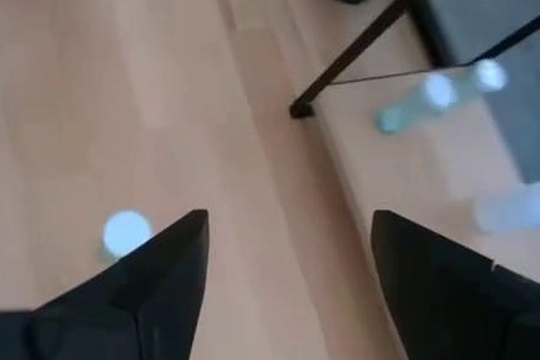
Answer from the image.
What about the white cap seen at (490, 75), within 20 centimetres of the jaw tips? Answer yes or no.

No

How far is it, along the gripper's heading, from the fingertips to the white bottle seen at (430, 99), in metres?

0.202 metres

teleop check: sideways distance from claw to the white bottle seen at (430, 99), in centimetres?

Right 12.4 centimetres

